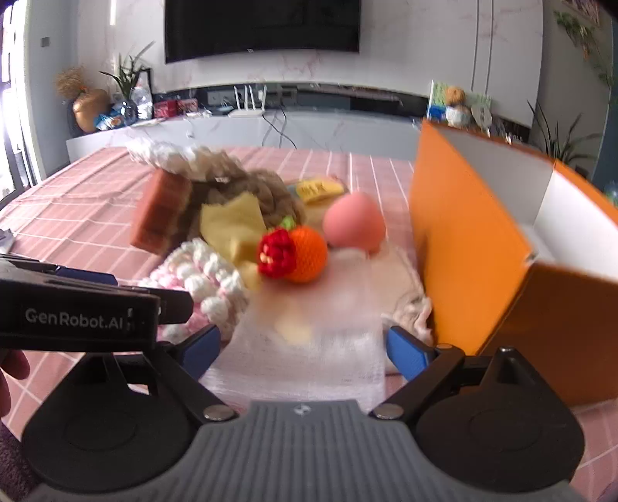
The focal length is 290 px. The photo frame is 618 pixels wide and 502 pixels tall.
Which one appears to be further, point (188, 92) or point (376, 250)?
point (188, 92)

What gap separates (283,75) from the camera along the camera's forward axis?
143.3cm

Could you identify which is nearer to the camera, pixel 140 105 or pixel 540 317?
pixel 540 317

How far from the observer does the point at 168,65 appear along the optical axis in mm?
1440

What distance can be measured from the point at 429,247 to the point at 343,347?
12.4cm

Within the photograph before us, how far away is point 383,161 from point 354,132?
0.98 meters

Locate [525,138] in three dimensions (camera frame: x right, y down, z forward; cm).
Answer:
(138.5, -76.5, 130.8)

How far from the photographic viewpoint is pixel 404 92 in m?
1.37

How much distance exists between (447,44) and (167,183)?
1712mm

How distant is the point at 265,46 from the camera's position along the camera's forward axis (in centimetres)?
125.6

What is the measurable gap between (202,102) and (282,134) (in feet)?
2.24

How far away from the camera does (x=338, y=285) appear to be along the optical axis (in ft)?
0.68

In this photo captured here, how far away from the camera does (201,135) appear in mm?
1469

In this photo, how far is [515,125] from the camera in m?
1.29

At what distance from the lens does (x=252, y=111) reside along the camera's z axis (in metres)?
1.45

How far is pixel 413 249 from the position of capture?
0.28m

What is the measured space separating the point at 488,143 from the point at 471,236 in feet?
0.81

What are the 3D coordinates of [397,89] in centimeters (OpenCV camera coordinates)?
(52.0, -95.7, 136.8)

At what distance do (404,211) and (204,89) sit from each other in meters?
1.75

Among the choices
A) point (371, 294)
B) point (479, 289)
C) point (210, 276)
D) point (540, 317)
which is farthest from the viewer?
point (371, 294)

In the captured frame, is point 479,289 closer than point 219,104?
Yes

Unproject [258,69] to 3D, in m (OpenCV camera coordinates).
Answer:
(-0.276, -1.117, 1.425)

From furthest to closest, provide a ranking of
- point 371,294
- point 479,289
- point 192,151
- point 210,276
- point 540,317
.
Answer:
point 192,151
point 371,294
point 210,276
point 479,289
point 540,317
